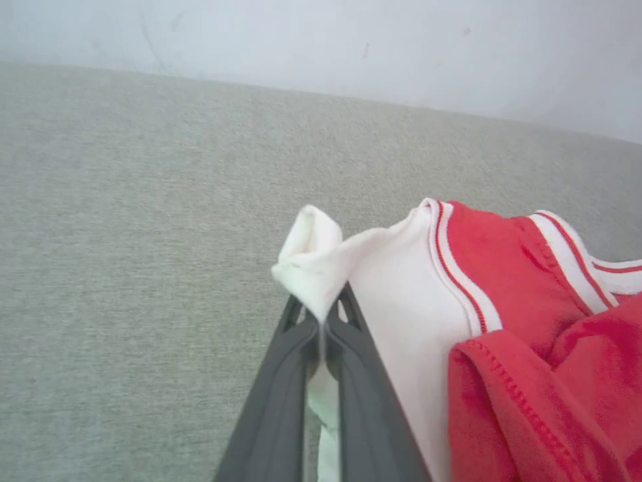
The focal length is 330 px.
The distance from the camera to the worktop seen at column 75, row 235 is 17.5 centimetres.
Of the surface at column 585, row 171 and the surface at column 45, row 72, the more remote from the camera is the surface at column 585, row 171.
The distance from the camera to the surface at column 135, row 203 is 19.2 centimetres.
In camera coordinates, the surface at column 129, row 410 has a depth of 13.5 centimetres.
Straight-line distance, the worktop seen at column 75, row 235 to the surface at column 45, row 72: 18.9 centimetres.
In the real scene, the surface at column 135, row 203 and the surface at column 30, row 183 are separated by 6.1 centimetres, point to point.
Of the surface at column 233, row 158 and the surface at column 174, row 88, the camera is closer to the surface at column 233, row 158.
